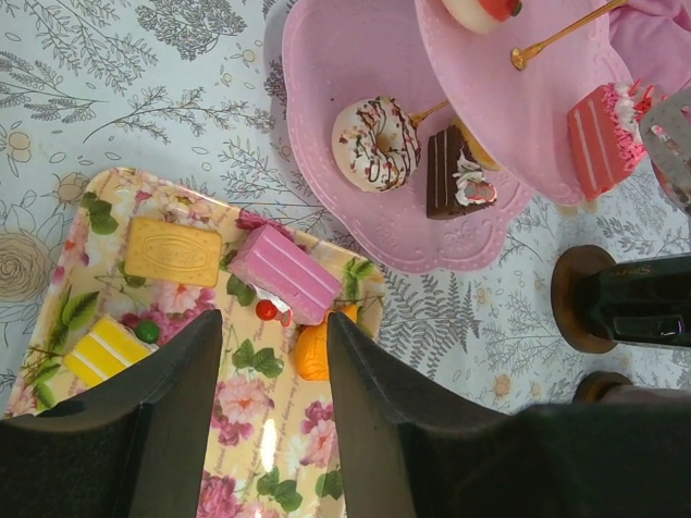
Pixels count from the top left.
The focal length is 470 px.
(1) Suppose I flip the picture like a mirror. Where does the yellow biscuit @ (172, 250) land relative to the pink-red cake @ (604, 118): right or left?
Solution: right
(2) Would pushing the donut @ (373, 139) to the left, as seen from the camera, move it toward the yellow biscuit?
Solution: yes
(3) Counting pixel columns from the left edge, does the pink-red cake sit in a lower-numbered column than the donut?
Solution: no
